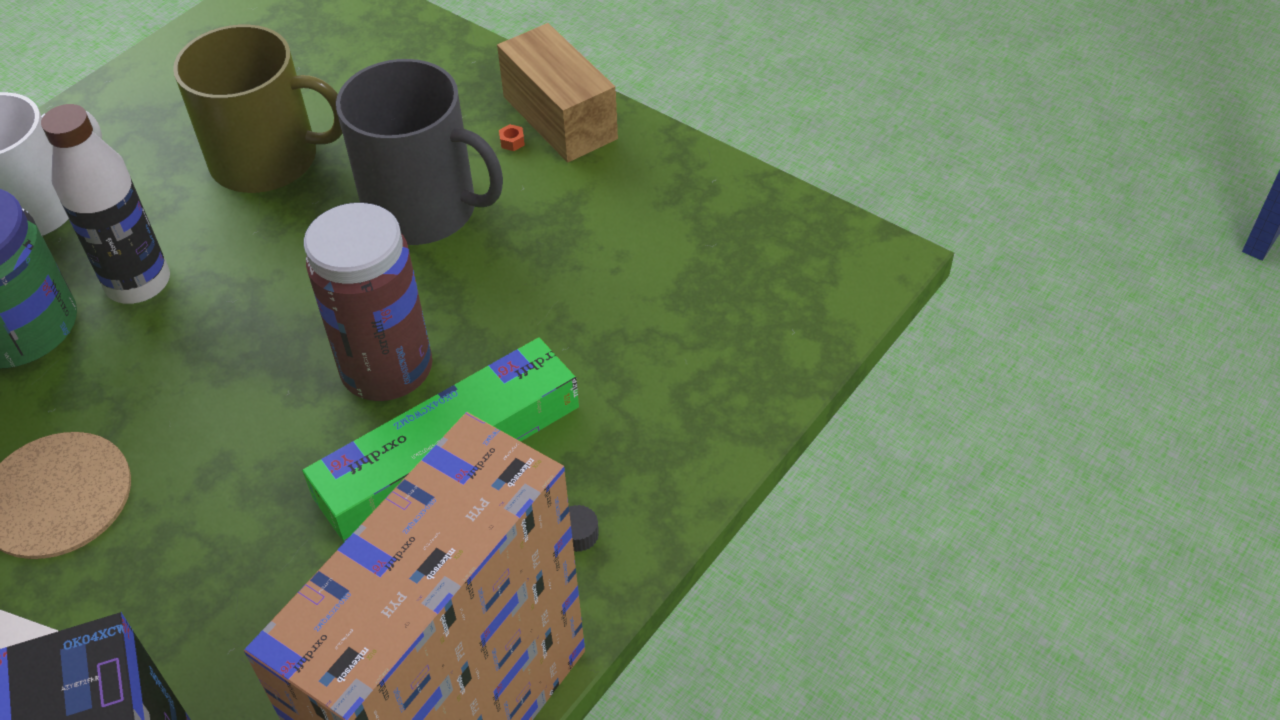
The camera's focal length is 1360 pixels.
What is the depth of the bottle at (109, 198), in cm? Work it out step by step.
True size ≈ 4.9 cm
Opposite edges: (69, 218), (134, 187)
Size in the image = √((134 − 69)² + (218 − 187)²) = 72 px
Distance from the camera = focal length × true size / size in the image = 1360 × 4.9 / 72 = 92.6 cm
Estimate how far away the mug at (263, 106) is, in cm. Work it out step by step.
True size ≈ 12.9 cm
Opposite edges: (234, 25), (290, 181)
Size in the image = √((290 − 234)² + (181 − 25)²) = 166 px
Distance from the camera = focal length × true size / size in the image = 1360 × 12.9 / 166 = 105.7 cm
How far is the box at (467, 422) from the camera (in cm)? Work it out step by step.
True size ≈ 18.7 cm
Opposite edges: (320, 507), (565, 367)
Size in the image = √((565 − 320)² + (507 − 367)²) = 282 px
Distance from the camera = focal length × true size / size in the image = 1360 × 18.7 / 282 = 90.2 cm
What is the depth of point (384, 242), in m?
0.868
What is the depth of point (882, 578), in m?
1.692
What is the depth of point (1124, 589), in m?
1.675
